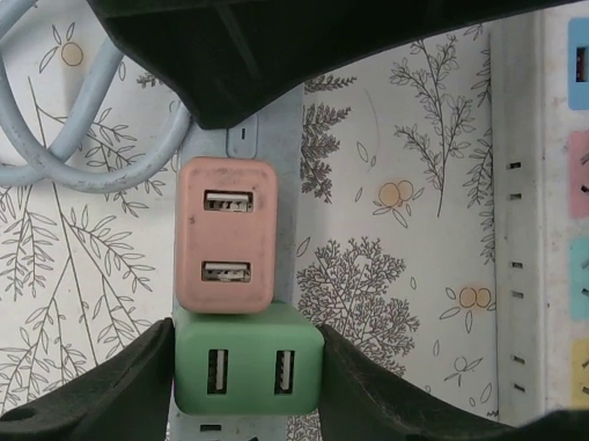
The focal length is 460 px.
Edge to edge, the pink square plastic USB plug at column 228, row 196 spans 2.5 cm.
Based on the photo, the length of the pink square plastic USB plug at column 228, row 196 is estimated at 3.9 cm.
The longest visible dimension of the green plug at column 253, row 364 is 3.9 cm.
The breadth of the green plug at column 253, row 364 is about 2.6 cm.
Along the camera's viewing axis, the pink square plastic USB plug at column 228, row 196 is 11.5 cm out.
